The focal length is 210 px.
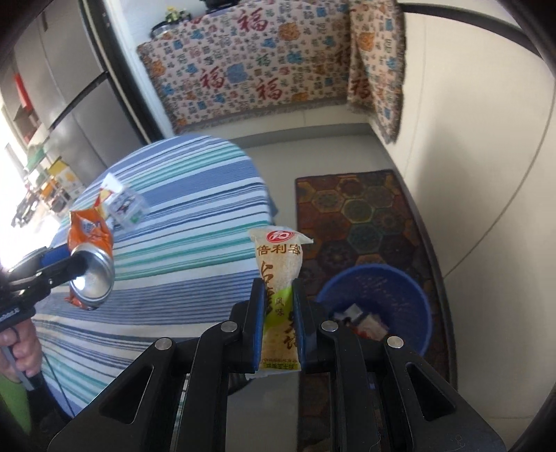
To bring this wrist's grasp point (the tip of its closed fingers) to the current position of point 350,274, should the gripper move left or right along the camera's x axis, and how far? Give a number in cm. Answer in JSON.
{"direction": "right", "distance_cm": 15.1}

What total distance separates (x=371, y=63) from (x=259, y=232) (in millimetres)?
848

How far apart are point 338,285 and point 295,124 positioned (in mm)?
886

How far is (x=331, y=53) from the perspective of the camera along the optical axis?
0.667m

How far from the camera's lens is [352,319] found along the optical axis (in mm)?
520

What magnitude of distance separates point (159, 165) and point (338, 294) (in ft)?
1.645

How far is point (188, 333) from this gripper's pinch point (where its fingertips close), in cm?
13.8

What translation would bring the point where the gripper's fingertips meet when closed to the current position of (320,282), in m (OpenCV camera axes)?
(0.141, 0.130, 0.529)

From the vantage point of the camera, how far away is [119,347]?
0.621 ft

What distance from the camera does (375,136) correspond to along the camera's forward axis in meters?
0.980

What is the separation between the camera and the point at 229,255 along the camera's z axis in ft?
0.793

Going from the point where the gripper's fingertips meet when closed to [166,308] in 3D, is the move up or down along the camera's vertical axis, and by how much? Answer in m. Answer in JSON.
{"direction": "down", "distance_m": 0.055}

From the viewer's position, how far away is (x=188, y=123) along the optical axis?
95.2cm

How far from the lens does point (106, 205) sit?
11.88 inches

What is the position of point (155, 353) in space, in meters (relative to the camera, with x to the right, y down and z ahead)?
(-0.045, 0.046, 0.060)

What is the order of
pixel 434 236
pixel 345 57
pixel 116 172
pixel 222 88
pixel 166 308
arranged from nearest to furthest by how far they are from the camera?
pixel 166 308 < pixel 116 172 < pixel 434 236 < pixel 345 57 < pixel 222 88

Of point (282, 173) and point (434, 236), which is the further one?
point (282, 173)

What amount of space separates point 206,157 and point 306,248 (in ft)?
1.569

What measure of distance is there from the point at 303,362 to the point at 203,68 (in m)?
1.064

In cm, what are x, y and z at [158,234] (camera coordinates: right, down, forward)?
(-17.1, 0.6, 27.9)

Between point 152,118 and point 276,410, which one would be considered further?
point 152,118

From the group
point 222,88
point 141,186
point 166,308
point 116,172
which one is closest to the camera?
point 166,308

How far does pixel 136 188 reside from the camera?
1.205 feet

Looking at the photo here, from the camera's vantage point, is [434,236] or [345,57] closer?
[434,236]

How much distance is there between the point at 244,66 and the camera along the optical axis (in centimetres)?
72.9

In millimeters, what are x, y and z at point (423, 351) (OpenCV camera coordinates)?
(281, 232, 286)

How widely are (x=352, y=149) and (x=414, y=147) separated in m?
0.462
